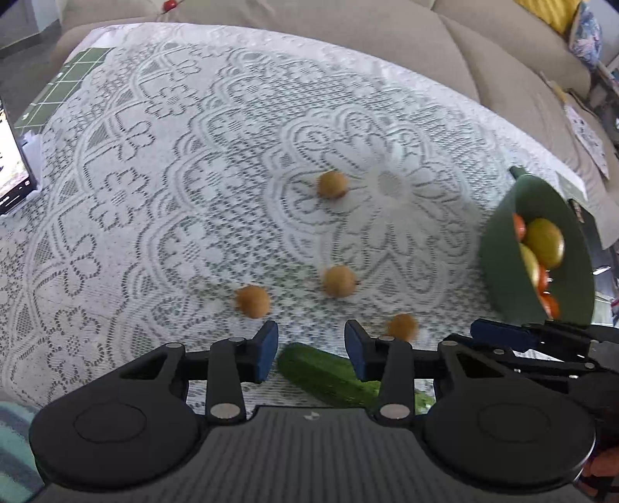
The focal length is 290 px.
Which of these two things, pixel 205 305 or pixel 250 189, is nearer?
pixel 205 305

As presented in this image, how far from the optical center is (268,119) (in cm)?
29.4

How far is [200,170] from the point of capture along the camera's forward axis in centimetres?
25.1

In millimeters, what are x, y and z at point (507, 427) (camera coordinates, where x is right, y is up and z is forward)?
(45, -38, 46)

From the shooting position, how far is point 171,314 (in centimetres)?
20.5

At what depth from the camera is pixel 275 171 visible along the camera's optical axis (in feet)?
0.88

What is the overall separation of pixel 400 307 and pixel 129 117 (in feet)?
1.17

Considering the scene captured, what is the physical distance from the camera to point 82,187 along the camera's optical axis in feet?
0.71

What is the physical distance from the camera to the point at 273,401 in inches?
7.85

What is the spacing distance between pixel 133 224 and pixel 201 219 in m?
0.07

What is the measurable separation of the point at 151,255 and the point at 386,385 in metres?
0.21

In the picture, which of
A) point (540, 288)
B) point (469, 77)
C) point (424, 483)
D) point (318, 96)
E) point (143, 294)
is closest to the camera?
point (424, 483)

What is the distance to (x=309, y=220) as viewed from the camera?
0.26 meters

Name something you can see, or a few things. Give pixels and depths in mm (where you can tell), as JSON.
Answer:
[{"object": "beige sofa", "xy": [348, 30], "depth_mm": 429}, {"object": "lace tablecloth", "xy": [193, 154]}, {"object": "green cucumber", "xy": [320, 371], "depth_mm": 185}]

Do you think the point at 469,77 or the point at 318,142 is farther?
the point at 469,77

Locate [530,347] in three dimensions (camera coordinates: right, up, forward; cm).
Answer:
(16.0, -6.4, 15.7)

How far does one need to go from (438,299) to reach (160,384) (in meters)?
0.26

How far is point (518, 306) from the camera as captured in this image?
0.735 ft
